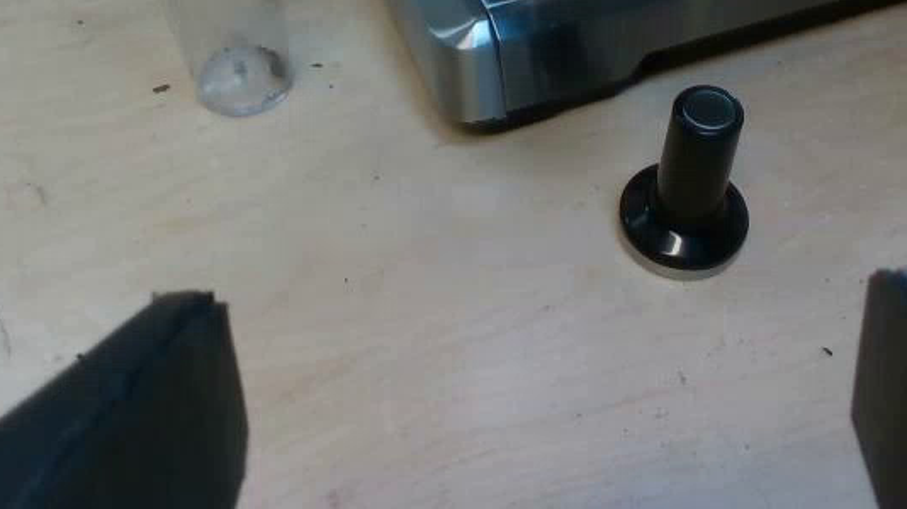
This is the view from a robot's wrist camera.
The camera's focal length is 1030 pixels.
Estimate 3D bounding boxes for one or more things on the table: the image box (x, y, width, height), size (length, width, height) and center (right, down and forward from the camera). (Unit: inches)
1. black coffee tamper: [620, 87, 129, 193]; [1.8, 1.5, 2.7]; [3.4, -0.9, 14.5] in

